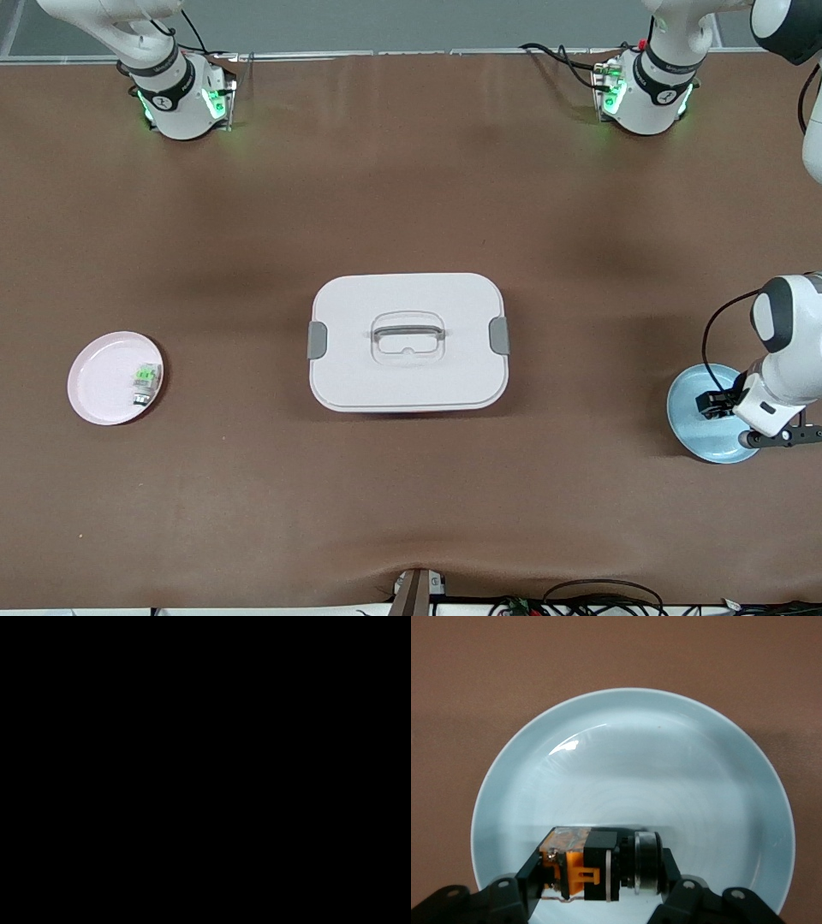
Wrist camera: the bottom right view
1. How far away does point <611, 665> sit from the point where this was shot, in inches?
I'd say 5.9 in.
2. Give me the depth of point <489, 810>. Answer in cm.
Looks like 14.9 cm.
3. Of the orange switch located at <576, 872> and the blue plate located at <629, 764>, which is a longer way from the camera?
That would be the blue plate.
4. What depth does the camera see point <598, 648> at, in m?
I'd estimate 0.150 m.
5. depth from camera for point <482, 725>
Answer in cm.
Point <482, 725> sits about 15.8 cm away.
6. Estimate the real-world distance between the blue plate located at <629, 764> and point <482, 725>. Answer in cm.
~9.7 cm
